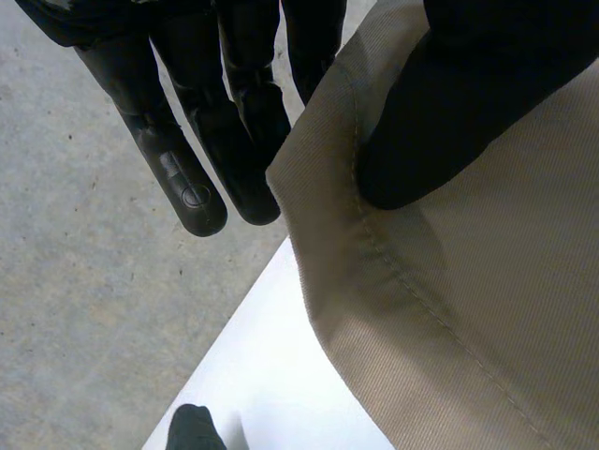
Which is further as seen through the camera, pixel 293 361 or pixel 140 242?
pixel 140 242

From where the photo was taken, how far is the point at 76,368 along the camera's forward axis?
504 mm

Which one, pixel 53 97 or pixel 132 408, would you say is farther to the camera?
pixel 132 408

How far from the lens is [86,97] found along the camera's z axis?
0.477m

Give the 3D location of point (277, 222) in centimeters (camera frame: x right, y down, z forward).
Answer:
(-3.5, -0.8, 56.6)

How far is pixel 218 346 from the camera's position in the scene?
519 millimetres

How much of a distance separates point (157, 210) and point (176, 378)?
0.821ft

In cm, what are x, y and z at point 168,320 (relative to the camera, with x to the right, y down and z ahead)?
(-19.1, 13.4, 53.3)

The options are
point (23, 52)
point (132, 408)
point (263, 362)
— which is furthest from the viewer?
point (132, 408)

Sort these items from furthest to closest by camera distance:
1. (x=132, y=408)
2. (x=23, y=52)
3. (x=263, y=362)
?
1. (x=132, y=408)
2. (x=23, y=52)
3. (x=263, y=362)

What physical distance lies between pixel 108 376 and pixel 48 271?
168 millimetres

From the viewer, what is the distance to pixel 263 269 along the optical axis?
0.565 metres

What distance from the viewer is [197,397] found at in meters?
0.468

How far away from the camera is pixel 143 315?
1.715 ft

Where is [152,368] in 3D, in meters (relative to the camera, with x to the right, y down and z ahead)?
(-0.216, 0.205, 0.532)

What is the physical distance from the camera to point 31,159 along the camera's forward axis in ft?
1.530

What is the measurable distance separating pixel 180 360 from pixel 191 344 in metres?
0.028

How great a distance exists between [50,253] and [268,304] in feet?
0.984

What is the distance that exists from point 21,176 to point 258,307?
34.5 cm

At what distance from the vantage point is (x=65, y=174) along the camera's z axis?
0.479 metres

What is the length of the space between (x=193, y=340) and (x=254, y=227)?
0.191 meters

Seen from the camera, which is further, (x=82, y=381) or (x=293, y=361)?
(x=82, y=381)

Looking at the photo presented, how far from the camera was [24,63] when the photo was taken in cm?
45.5
